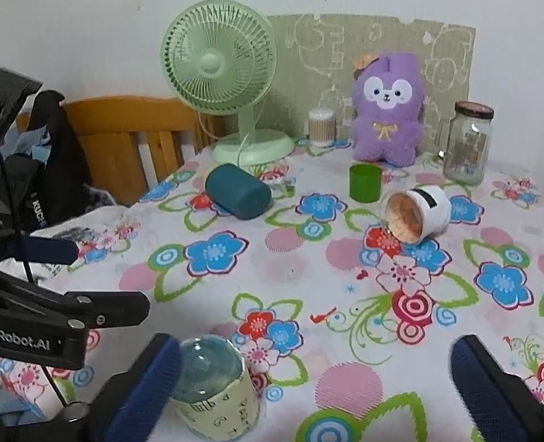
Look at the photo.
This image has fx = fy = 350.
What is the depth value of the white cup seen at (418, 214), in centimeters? About 39.9 cm
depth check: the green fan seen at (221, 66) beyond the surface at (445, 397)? Yes
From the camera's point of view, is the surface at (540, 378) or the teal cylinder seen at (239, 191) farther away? The teal cylinder seen at (239, 191)
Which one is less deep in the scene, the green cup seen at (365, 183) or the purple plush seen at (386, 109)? The green cup
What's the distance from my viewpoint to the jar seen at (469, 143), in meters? About 0.521 m
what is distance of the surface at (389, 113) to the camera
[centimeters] About 59.8 cm
